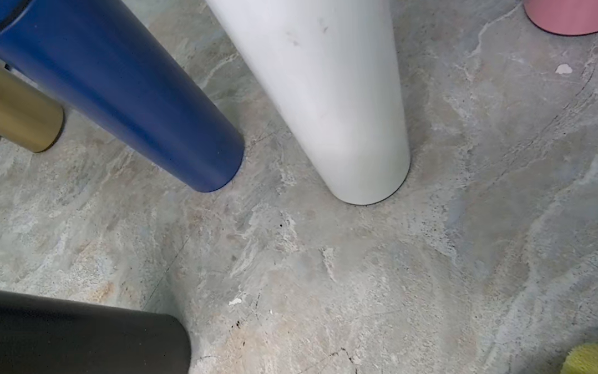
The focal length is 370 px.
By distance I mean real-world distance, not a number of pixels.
Operator: Give me the direct distance from pixel (283, 293) to pixel (532, 320). A rough figure will do.
Robot: My estimate is 0.16m.
Operator: Tell me which of pixel (532, 320) and pixel (589, 52) is more distant from the lens.
Robot: Pixel (589, 52) lies farther out.
Operator: Check which of pixel (268, 16) and pixel (115, 166) is farther from the camera.
Robot: Probably pixel (115, 166).
Operator: Who's farther from the camera here, pixel (7, 80) or pixel (283, 293)?
Robot: Pixel (7, 80), I'd say.
Operator: Looking at this photo, what's the depth of pixel (193, 33)? A rough figure will do.
Robot: The depth is 0.41m.
